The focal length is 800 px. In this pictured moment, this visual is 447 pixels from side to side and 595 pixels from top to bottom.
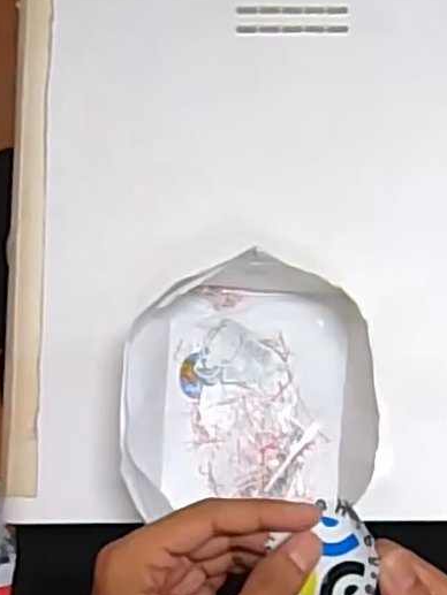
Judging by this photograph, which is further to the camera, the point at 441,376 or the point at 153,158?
the point at 153,158

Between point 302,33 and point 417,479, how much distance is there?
0.339m

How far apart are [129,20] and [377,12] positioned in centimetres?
18.3

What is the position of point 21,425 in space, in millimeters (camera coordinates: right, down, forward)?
(-139, 88, 555)

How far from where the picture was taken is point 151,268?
1.910ft

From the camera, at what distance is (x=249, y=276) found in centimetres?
53.8

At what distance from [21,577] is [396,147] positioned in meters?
0.434

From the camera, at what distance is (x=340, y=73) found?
2.022ft

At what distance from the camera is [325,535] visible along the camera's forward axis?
34.3 centimetres

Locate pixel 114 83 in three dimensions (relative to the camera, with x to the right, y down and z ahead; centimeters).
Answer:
(-7.7, -15.2, 61.8)

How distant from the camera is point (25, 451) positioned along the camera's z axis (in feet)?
1.800

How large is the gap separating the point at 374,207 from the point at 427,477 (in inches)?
7.85

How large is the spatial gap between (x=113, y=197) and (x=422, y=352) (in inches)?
9.68

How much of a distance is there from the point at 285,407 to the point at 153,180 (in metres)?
0.192

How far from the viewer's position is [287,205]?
59.5cm

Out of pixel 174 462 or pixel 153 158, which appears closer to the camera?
pixel 174 462

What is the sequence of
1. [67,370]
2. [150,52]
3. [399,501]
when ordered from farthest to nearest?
1. [150,52]
2. [67,370]
3. [399,501]

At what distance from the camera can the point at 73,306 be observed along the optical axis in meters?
0.574

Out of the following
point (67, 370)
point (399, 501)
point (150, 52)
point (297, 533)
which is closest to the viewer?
point (297, 533)

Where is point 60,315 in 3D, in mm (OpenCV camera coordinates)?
(-113, 14, 573)

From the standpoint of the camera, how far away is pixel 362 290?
0.572m

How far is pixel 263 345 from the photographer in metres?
0.549

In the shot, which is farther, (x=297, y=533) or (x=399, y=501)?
(x=399, y=501)
